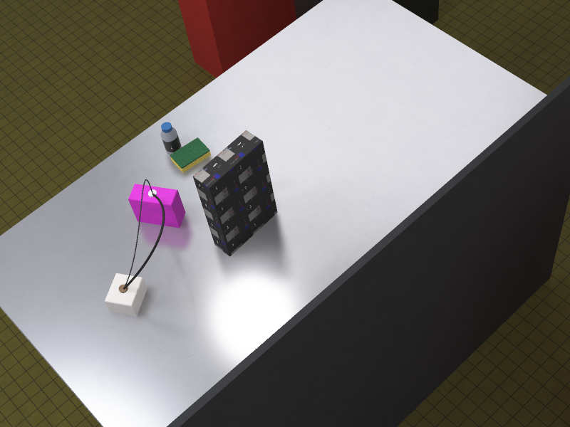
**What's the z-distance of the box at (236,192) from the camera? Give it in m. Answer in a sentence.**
The depth is 2.30 m.

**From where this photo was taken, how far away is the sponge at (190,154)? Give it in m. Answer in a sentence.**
The camera is 2.63 m from the sponge at (190,154).

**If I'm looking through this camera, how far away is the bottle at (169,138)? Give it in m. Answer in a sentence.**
That's 2.61 m.

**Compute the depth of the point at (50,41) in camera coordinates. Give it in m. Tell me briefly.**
Around 4.32 m.

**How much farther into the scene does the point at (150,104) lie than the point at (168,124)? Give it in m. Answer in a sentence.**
My estimate is 1.41 m.

